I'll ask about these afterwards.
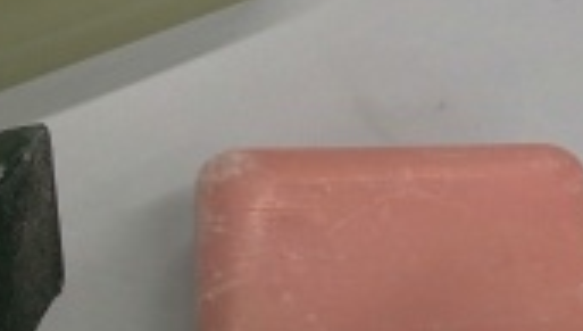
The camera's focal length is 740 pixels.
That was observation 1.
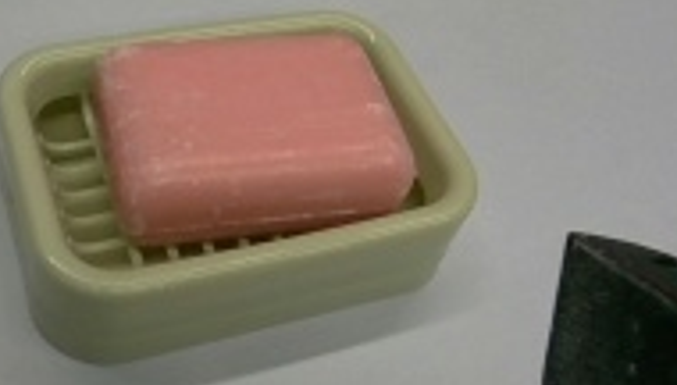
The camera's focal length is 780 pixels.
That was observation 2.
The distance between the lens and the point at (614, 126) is 0.302 m.
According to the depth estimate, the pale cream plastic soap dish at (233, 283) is 0.187 m from the camera.
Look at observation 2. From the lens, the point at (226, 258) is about 0.183 m away.
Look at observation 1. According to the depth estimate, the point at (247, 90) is 0.178 m from the camera.
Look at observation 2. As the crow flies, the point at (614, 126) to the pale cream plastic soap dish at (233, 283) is 0.173 m.
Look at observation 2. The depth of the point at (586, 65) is 0.320 m.
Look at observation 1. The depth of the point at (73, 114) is 0.171 m.
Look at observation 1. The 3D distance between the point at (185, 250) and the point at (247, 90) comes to 0.043 m.
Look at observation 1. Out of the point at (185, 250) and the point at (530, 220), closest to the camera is the point at (530, 220).
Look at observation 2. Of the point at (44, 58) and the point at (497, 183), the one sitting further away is the point at (497, 183).
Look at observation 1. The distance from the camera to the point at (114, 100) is 0.174 m.
